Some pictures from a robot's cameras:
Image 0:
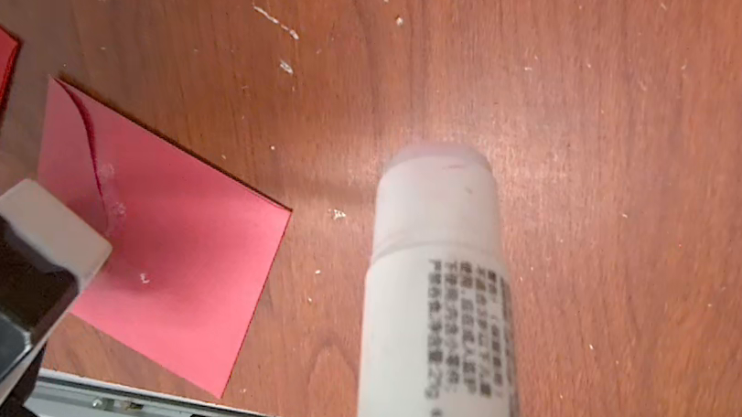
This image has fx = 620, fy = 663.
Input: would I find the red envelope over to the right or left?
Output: Left
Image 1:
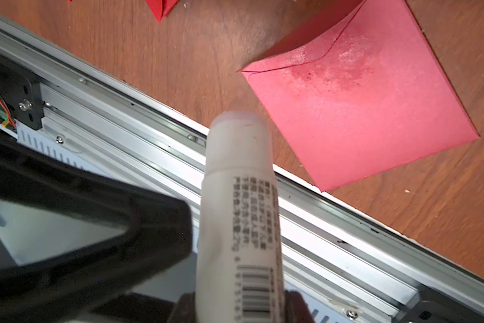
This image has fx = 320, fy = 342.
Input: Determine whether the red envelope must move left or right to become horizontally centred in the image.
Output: Left
